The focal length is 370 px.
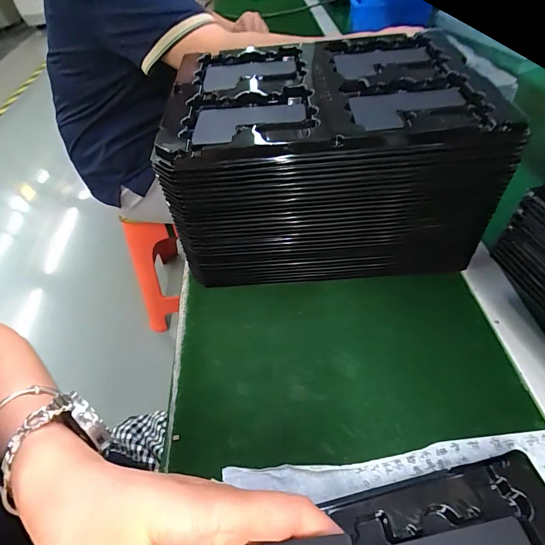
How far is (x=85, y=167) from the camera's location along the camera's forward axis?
831 mm

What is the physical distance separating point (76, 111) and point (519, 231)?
824 millimetres

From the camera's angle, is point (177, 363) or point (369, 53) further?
point (369, 53)

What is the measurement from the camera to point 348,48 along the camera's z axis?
40.7cm

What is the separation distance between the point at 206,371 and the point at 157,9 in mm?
595

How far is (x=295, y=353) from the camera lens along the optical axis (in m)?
0.340

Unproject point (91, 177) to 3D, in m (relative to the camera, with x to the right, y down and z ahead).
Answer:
(-0.417, -0.219, 0.845)

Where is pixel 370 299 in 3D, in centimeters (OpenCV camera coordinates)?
(9.9, 2.7, 37.1)

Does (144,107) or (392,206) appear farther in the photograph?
(144,107)

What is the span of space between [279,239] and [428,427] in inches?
8.03

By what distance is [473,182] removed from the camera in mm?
312

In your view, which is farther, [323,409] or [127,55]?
[127,55]

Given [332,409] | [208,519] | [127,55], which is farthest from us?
[127,55]

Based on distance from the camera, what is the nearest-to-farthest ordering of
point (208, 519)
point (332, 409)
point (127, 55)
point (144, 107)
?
point (208, 519) < point (332, 409) < point (127, 55) < point (144, 107)

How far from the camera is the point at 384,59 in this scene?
38.7cm

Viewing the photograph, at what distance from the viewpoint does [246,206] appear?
0.324 m

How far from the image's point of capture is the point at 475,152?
0.292 meters

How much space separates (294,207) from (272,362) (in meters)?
0.142

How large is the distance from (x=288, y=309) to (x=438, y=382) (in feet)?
0.487

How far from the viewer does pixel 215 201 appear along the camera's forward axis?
0.317 metres

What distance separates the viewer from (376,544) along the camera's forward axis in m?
0.229

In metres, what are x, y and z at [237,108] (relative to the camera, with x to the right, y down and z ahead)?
(-0.032, -0.150, 0.335)

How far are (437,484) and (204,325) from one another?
23.3cm
